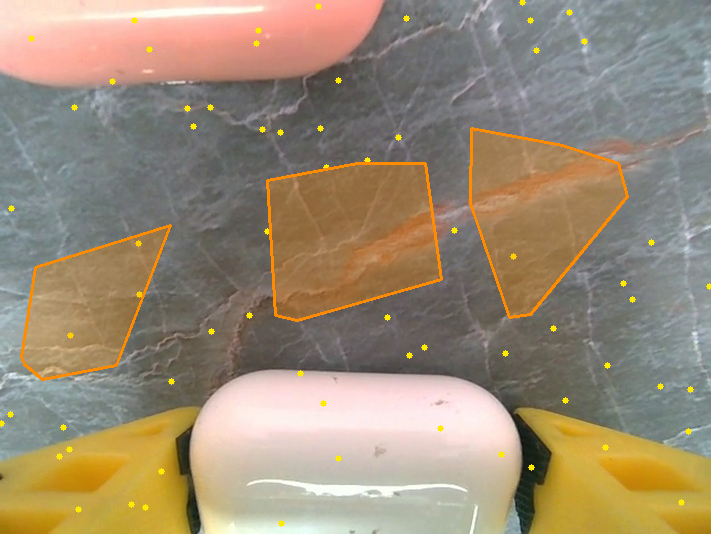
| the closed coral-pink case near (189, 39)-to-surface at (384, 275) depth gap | 2.9 centimeters. |
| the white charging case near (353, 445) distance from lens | 7.1 centimeters. |
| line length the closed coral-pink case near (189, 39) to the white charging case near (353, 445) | 6.3 centimeters. |
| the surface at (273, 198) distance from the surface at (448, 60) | 3.6 centimeters. |
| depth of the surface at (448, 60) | 6.7 centimeters. |
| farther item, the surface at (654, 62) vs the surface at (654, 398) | The surface at (654, 398). |
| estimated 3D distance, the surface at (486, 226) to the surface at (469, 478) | 4.3 centimeters. |
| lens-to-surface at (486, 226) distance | 7.7 centimeters. |
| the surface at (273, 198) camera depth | 7.6 centimeters. |
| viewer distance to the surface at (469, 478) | 7.2 centimeters. |
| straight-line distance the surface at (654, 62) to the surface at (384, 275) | 5.5 centimeters. |
